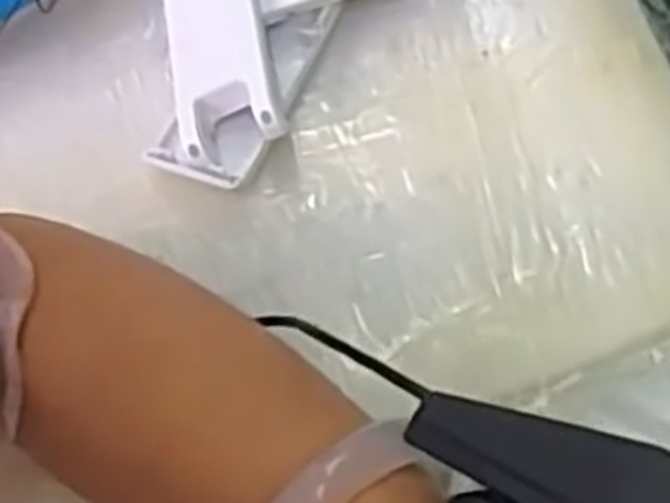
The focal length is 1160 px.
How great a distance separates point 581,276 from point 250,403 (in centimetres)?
13.4

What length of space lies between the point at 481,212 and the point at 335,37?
0.097m

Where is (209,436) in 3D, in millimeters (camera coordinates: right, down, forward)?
(-34, 50, 322)

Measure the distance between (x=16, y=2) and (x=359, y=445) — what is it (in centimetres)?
25.1

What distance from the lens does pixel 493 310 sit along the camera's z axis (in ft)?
1.307

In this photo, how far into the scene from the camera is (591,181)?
412 millimetres

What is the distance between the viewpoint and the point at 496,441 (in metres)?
0.286

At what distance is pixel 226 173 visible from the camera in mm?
421

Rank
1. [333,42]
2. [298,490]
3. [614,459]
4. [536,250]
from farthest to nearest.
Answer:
1. [333,42]
2. [536,250]
3. [298,490]
4. [614,459]

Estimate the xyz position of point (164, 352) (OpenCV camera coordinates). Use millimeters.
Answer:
(-48, 28, 335)

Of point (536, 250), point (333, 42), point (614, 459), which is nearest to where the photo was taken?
point (614, 459)

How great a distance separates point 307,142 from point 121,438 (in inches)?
5.87

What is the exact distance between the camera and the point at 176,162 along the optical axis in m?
0.426

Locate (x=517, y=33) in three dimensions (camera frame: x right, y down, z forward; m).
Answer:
(0.071, -0.085, 0.447)

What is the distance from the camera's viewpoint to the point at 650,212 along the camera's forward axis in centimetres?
40.4

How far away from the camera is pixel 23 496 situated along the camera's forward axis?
0.389 m

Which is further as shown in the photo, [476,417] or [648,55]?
[648,55]

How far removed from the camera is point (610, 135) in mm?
421

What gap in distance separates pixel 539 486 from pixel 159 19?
0.892ft

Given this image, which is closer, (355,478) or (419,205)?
(355,478)

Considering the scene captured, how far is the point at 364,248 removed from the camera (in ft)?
1.355

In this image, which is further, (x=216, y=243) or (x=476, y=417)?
(x=216, y=243)
